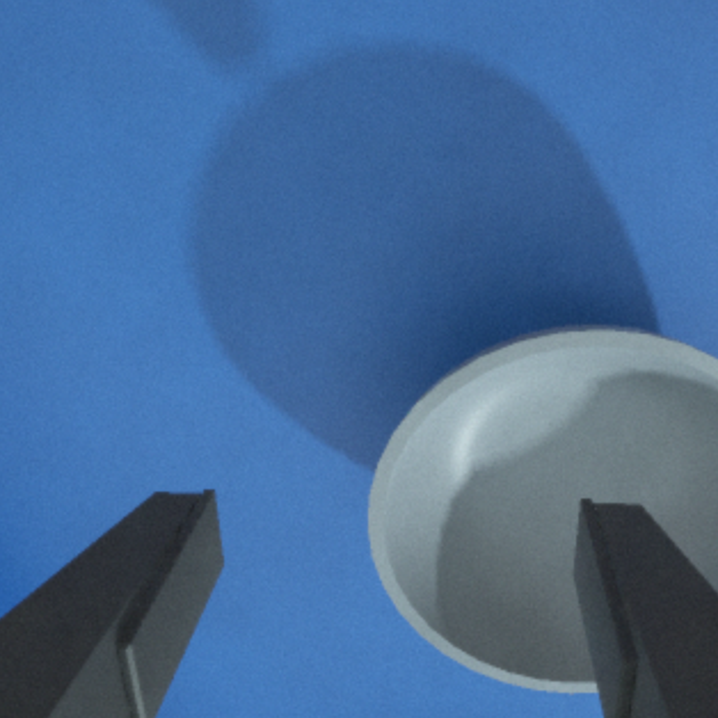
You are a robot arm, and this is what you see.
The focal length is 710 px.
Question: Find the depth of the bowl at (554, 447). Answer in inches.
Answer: Around 6.1 inches.

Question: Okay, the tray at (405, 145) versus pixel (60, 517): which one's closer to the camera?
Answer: The tray at (405, 145), it seems.

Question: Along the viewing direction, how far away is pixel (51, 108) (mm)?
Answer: It's about 145 millimeters away.

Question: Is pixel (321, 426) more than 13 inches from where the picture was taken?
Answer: Nope

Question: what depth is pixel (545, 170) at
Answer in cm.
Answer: Somewhere near 13.4 centimeters.

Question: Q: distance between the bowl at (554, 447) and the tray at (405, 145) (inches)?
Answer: It comes to 2.8 inches.

